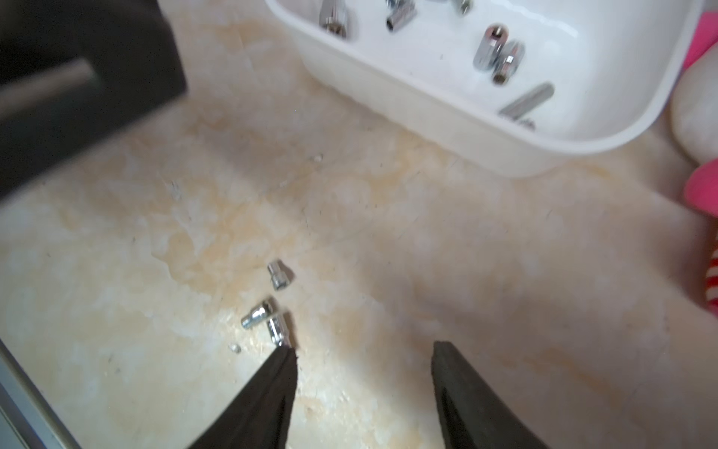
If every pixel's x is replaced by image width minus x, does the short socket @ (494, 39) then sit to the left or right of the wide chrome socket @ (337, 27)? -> left
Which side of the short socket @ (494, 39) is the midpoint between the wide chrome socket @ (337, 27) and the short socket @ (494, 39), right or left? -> left
